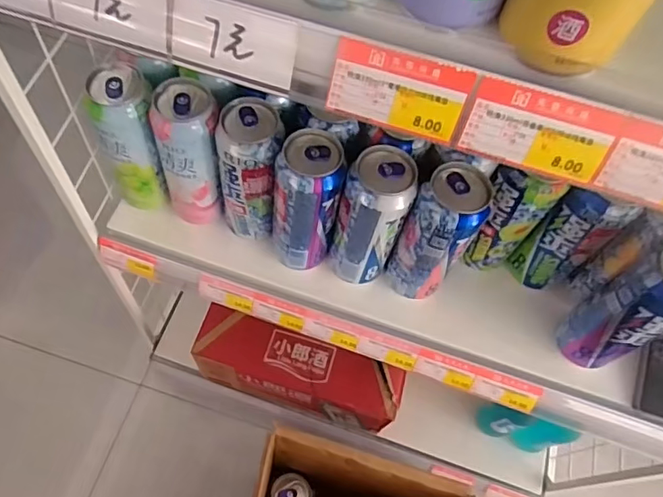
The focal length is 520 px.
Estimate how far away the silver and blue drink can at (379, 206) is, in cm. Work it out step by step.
Endpoints: (393, 146), (348, 282)
Physical span ≈ 14.3 cm
Span in the image = √((393 − 348)² + (282 − 146)²) = 143 px
Depth = focal length × physical span ÷ span in the image = 520 × 14.3 ÷ 143 = 52.0 cm
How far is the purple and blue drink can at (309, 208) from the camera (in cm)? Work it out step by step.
Endpoints: (313, 128), (305, 270)
Physical span ≈ 14.2 cm
Span in the image = √((313 − 305)² + (270 − 128)²) = 142 px
Depth = focal length × physical span ÷ span in the image = 520 × 14.2 ÷ 142 = 52.0 cm
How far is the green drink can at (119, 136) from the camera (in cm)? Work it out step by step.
Endpoints: (115, 62), (136, 207)
Physical span ≈ 15.6 cm
Span in the image = √((136 − 115)² + (207 − 62)²) = 147 px
Depth = focal length × physical span ÷ span in the image = 520 × 15.6 ÷ 147 = 55.2 cm
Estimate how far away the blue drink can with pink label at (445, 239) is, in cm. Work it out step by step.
Endpoints: (470, 165), (411, 299)
Physical span ≈ 14.5 cm
Span in the image = √((470 − 411)² + (299 − 165)²) = 146 px
Depth = focal length × physical span ÷ span in the image = 520 × 14.5 ÷ 146 = 51.6 cm
